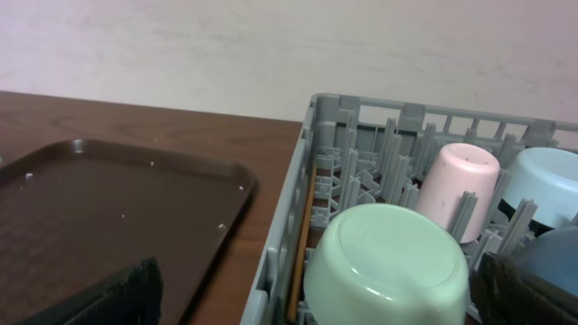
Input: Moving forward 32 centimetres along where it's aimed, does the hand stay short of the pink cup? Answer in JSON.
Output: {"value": false}
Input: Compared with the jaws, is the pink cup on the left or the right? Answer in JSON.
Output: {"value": "right"}
